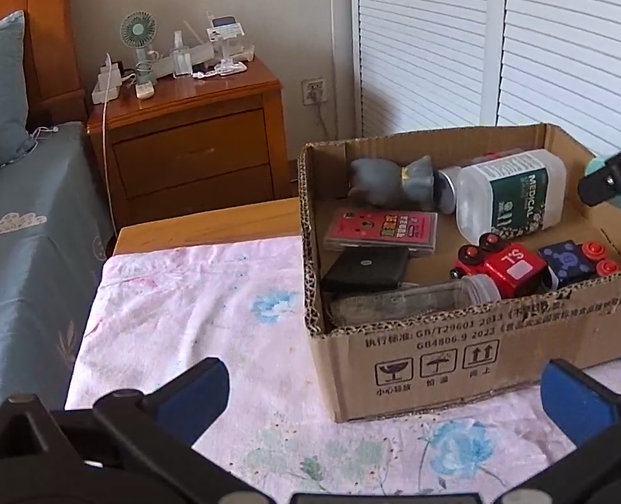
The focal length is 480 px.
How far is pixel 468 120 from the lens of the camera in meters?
0.947

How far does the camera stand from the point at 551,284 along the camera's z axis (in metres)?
0.298

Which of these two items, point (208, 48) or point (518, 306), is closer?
point (518, 306)

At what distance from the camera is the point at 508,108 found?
30.50 inches

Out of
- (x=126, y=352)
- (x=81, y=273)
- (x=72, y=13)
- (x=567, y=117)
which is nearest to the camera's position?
(x=126, y=352)

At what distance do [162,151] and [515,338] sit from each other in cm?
101.1

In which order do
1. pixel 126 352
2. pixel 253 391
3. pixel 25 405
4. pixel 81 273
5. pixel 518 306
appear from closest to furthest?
pixel 25 405
pixel 518 306
pixel 253 391
pixel 126 352
pixel 81 273

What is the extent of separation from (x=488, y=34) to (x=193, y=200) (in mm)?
792

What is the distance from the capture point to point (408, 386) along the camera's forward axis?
0.252 metres

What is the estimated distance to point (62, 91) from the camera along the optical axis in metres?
1.098

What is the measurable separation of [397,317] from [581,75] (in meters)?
0.550

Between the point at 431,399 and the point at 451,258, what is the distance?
132 millimetres

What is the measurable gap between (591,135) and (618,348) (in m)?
0.466

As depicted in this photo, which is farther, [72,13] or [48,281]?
[72,13]

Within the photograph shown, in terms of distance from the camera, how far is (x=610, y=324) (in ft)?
0.795

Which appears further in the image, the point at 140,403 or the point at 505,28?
the point at 505,28

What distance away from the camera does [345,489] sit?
0.235m

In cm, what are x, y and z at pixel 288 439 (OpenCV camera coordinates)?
(-1.5, 10.9, 26.7)

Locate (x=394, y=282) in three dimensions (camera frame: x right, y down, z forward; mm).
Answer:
(54, 20, 308)

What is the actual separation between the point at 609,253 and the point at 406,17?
0.955 meters

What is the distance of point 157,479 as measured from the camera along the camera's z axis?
71 millimetres

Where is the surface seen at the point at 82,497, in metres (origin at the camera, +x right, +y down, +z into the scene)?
(-0.035, 0.036, 0.059)

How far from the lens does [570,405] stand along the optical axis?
0.348 feet
